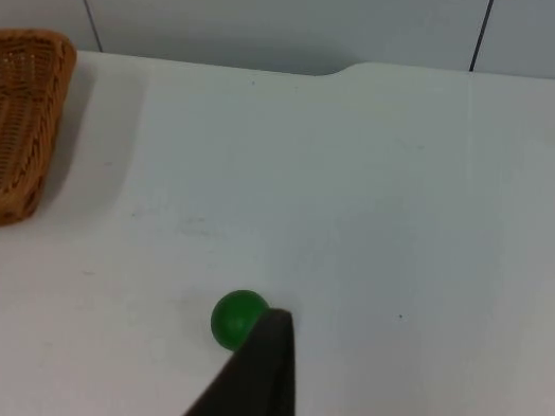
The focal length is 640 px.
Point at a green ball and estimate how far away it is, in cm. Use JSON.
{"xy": [237, 310], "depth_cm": 46.6}
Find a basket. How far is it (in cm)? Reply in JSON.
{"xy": [29, 61], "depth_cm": 61.4}
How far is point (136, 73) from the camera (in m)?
0.672
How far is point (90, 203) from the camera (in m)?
0.567
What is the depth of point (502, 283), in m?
0.531
